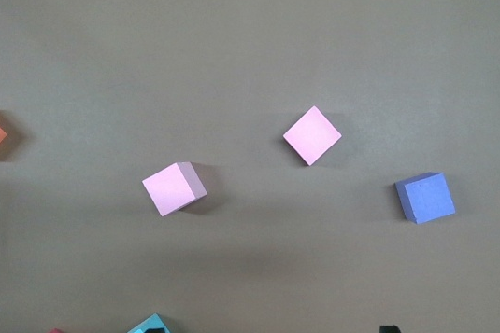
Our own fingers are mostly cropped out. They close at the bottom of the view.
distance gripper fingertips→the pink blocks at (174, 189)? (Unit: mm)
402 mm
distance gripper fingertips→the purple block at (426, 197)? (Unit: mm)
406 mm
